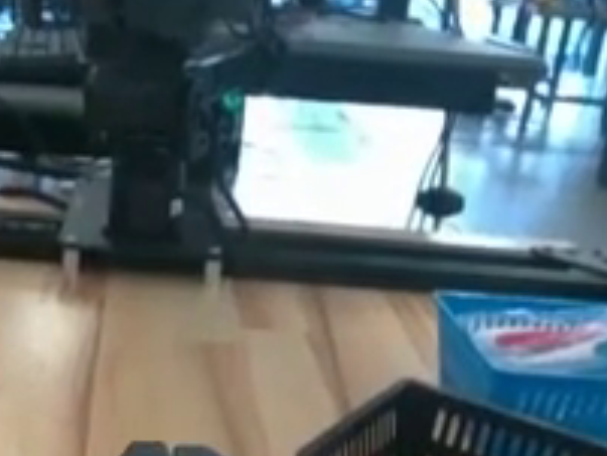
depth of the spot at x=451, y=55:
47.1 in
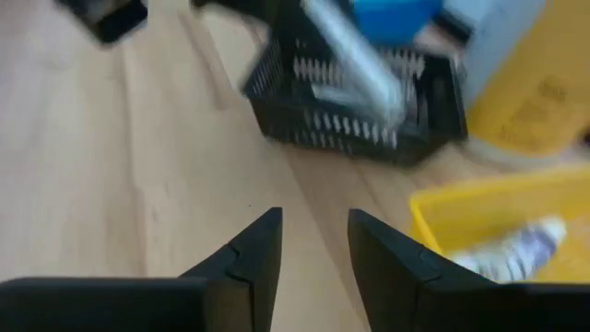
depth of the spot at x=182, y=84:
11.3 in
